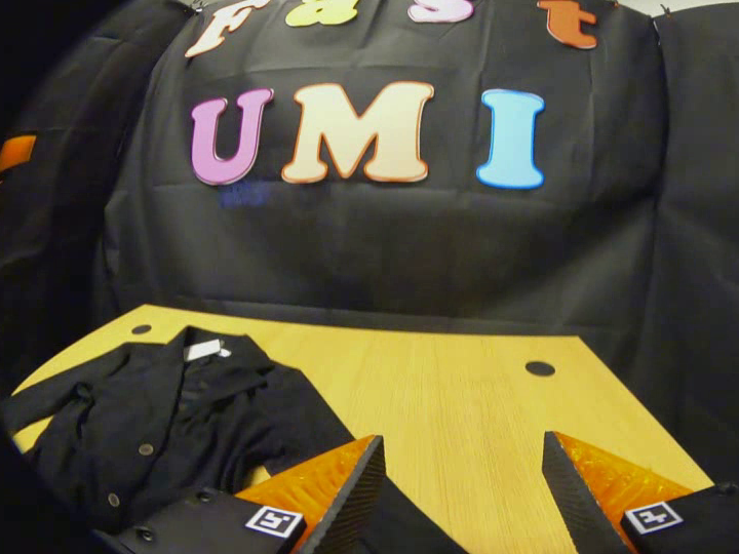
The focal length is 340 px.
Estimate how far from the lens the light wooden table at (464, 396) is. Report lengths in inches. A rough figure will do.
About 17 in
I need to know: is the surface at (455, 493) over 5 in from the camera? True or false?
True
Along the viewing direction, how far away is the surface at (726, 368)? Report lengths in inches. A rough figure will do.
About 15 in
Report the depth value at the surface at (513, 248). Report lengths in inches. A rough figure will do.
About 30 in
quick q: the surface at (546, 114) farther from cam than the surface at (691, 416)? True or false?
True
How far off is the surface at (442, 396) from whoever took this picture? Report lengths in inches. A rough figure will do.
About 17 in
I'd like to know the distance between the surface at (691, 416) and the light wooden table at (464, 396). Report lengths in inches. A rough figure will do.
About 24 in
